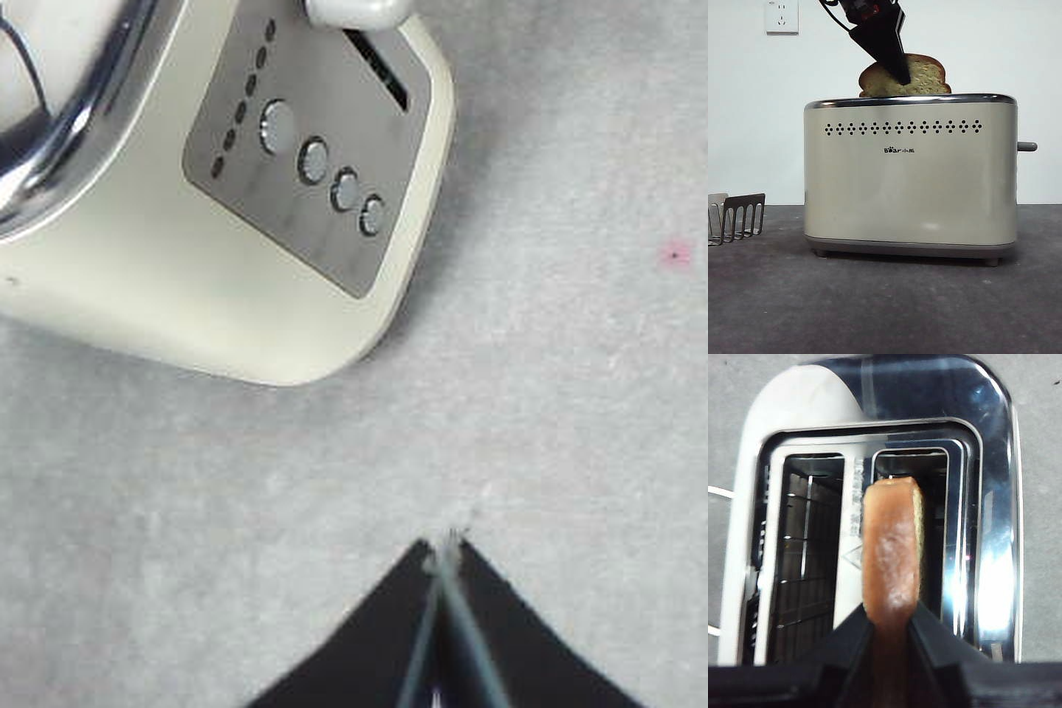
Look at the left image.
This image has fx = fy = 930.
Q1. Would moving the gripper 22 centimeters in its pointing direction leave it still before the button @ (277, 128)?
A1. no

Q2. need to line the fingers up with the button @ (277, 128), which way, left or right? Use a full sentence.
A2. From the hand's current position, the button @ (277, 128) is to the left.

